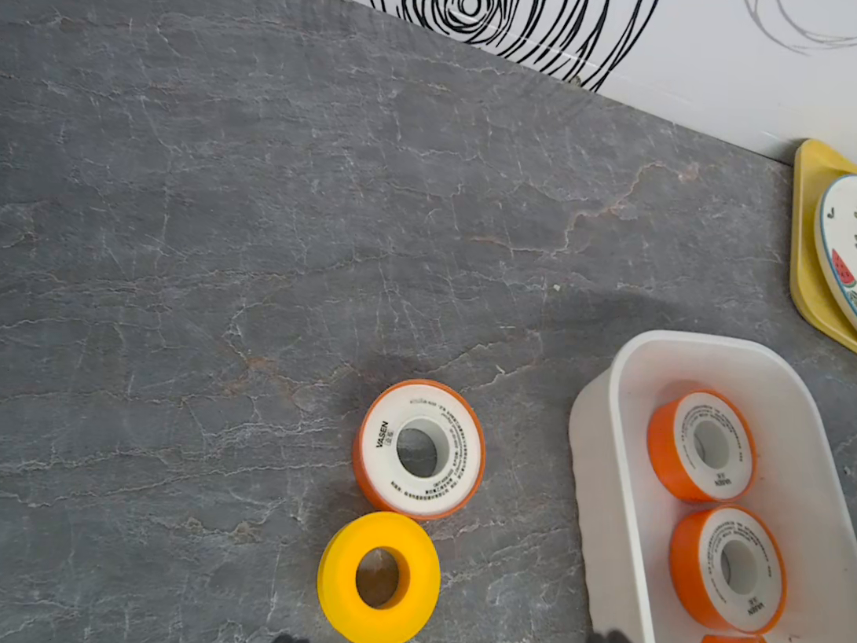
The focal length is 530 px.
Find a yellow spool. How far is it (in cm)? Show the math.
Location: (375, 628)
Opposite edges: (336, 535), (424, 624)
Apparent span = sqrt((424 - 336)**2 + (624 - 535)**2) = 125 px
Real span ~ 5.8 cm
Depth = focal length * real span / apparent span = 530 * 5.8 / 125 = 24.6 cm
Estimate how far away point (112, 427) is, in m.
0.258
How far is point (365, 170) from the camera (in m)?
0.358
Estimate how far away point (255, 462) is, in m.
0.275
